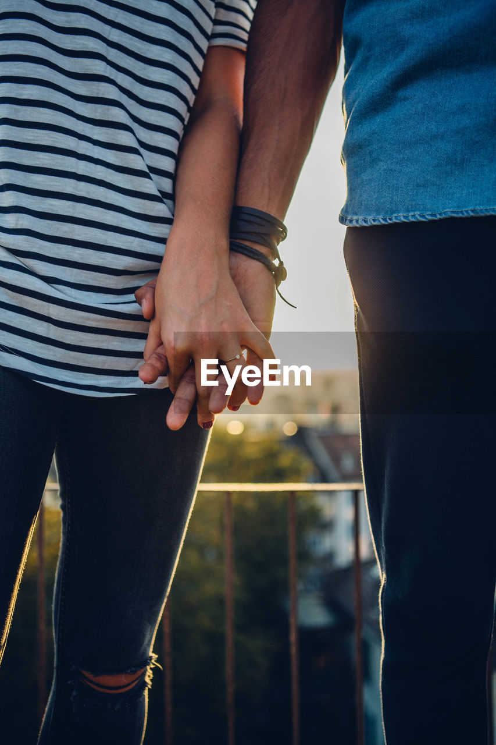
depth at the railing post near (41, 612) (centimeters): 126.4
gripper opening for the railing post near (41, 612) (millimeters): 12
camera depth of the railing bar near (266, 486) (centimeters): 107.2
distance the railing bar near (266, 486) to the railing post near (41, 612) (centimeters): 53.7
